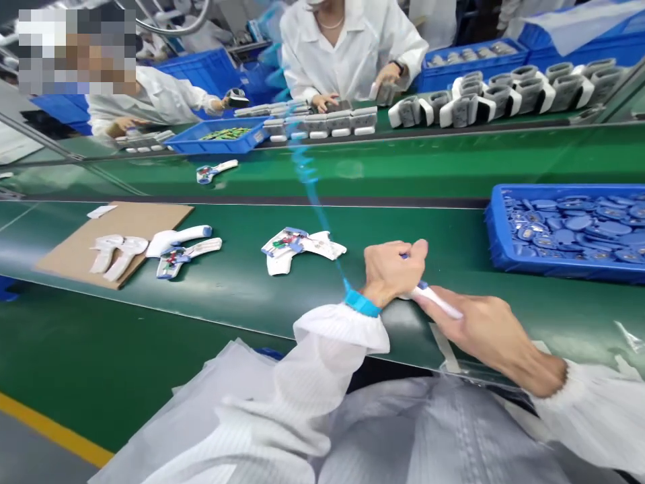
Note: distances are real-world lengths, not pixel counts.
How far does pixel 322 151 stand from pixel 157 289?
2.448 ft

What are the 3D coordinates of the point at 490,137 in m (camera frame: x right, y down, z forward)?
(0.513, -0.423, 0.606)

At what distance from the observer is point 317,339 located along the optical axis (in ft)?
0.813

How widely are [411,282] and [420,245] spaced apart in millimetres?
72

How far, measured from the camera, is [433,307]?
25.8 centimetres

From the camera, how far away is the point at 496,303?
218 mm

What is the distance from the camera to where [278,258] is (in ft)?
1.342

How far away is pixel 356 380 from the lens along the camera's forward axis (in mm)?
407

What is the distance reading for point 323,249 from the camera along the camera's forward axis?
0.397 meters

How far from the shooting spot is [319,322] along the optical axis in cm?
25.7

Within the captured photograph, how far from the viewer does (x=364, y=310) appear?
10.04 inches

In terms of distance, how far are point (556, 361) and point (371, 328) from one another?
6.90 inches

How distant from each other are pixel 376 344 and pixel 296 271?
223mm

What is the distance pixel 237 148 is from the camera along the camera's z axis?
0.717 m

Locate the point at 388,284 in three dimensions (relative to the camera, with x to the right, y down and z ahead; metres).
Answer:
(0.084, 0.071, 0.262)

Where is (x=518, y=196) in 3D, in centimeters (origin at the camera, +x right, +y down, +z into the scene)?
(33.5, -10.4, 33.9)
